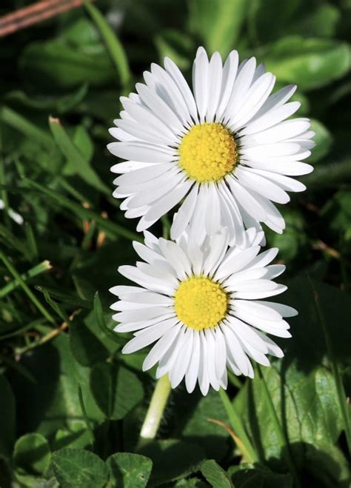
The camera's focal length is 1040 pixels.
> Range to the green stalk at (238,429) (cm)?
approx. 12.9 centimetres
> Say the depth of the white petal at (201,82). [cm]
approx. 12.4 centimetres
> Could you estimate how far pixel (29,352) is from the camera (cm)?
approx. 14.3 centimetres
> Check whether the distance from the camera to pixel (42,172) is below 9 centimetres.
nope
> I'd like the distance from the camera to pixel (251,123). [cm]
approx. 12.5 centimetres
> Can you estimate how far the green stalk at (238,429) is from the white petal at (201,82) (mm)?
approx. 43 millimetres
